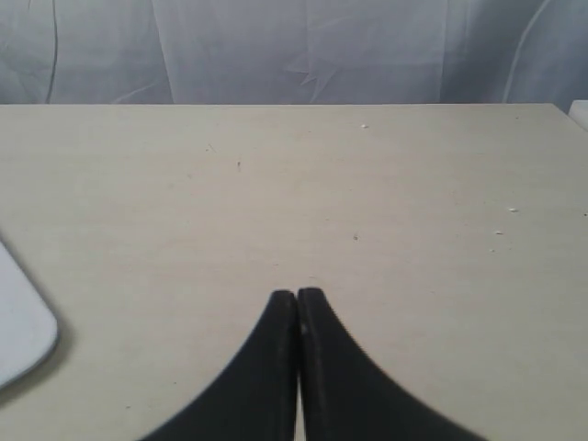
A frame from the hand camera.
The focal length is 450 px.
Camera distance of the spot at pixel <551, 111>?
650mm

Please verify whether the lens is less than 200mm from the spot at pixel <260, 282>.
Nope

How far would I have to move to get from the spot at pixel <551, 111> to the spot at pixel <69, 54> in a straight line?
788mm

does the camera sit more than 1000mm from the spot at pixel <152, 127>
Nope

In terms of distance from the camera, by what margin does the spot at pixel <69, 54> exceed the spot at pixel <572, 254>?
406mm

